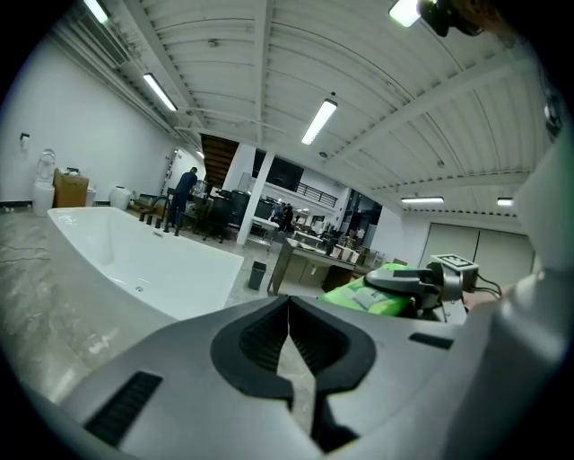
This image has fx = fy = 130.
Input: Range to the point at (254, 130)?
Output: It's 3.07m away.
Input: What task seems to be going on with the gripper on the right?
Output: Handling a bright green item
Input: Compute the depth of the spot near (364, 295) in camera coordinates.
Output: 0.16m from the camera.
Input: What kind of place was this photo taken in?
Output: A large indoor workshop or warehouse
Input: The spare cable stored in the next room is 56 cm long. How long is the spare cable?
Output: 56 cm
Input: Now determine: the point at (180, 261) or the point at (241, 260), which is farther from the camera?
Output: the point at (241, 260)
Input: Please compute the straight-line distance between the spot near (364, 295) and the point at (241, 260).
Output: That's roughly 0.97m.
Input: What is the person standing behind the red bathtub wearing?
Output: The bathtub is white, not red, and the person near it is wearing dark clothes.
